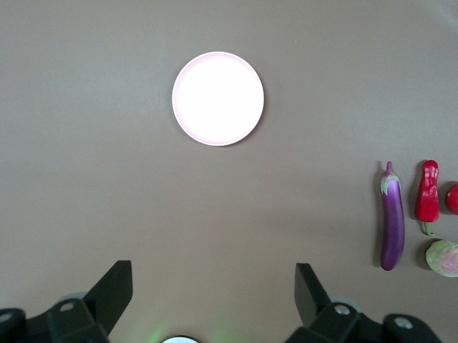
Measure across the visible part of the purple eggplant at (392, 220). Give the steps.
Actual size ≈ 23.0 cm
Edge pixels: (392, 167), (392, 269)
Apparent size = 269 - 167 = 102 px
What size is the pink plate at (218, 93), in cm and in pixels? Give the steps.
Actual size ≈ 19.8 cm
Edge pixels: (218, 51), (218, 145)
Apparent size = 145 - 51 = 94 px
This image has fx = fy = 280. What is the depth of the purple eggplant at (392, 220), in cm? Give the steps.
Distance from the camera = focal length · actual size / apparent size = 280 · 23.0 / 102 = 63.1 cm
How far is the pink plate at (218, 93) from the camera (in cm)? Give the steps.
Distance from the camera = focal length · actual size / apparent size = 280 · 19.8 / 94 = 59.0 cm
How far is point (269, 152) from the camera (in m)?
0.630
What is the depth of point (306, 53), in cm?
59.3
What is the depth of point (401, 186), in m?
0.628
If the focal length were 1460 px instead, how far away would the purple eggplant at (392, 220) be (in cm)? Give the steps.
Distance from the camera = focal length · actual size / apparent size = 1460 · 23.0 / 102 = 329.2 cm
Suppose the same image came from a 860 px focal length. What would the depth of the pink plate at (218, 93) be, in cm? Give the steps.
Distance from the camera = focal length · actual size / apparent size = 860 · 19.8 / 94 = 181.1 cm
